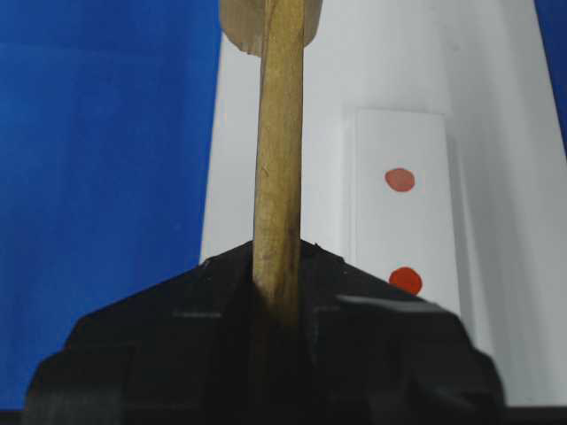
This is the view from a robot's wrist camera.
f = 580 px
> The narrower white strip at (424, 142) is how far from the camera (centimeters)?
The narrower white strip at (424, 142) sits about 34.5 cm away.
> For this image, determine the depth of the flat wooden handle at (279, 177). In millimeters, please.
About 127 mm from the camera.
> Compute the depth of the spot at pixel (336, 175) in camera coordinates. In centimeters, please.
34.9 cm or so.
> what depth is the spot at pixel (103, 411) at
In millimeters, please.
64 mm from the camera.
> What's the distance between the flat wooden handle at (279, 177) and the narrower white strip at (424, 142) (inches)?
About 9.4 in, straight-line.
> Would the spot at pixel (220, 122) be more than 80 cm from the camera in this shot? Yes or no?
No.
